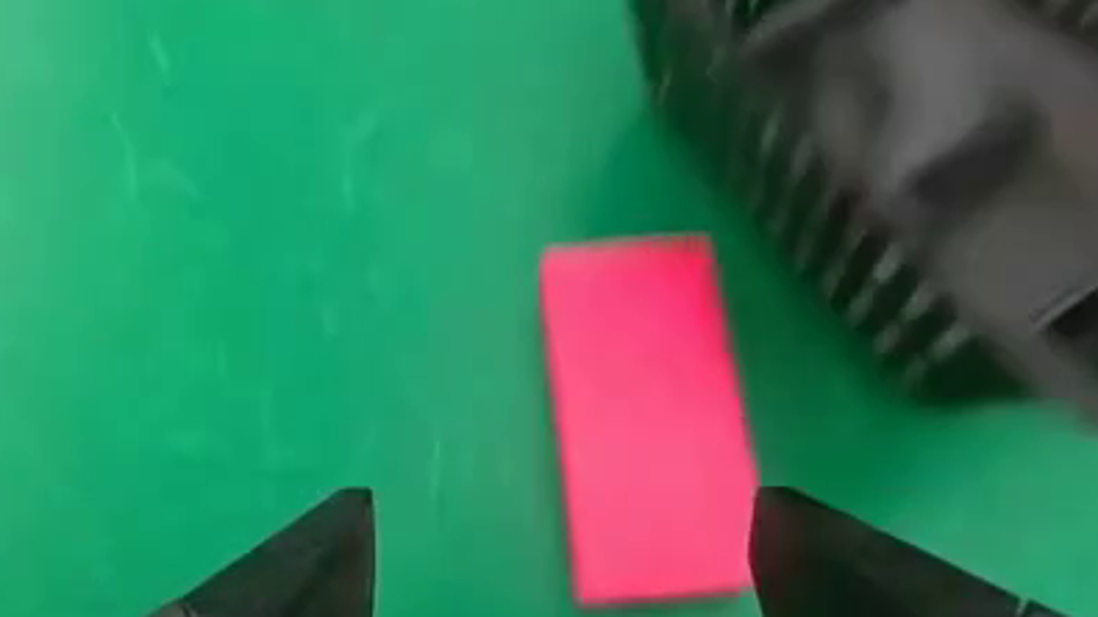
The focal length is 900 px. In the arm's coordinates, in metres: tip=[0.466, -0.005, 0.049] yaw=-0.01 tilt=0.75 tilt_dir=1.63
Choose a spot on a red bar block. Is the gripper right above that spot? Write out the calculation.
Red bar block: pixel (649, 407)
Spot straight below the gripper: (556, 581)
Gap right in the image ≈ 0.016 m
Gap up in the image ≈ 0.026 m
Image right, in the arm's axes = (cos(yaw), sin(yaw)) = (cos(-0.01), sin(-0.01)) = (1.000, -0.010)
Image up, in the arm's axes = (-sin(yaw), cos(yaw)) = (0.010, 1.000)
Move = gap right · image right + gap up · image up = 0.016 · (1.000, -0.010) + 0.026 · (0.010, 1.000) = (0.016, 0.026) m
Target = tip + move = (0.466, -0.005) + (0.016, 0.026) = (0.482, 0.021) m
Length of the move = √(0.016² + 0.026²) = 0.031 m
Lined up (within 0.02 m)? 0.031 ≥ 0.02, so no
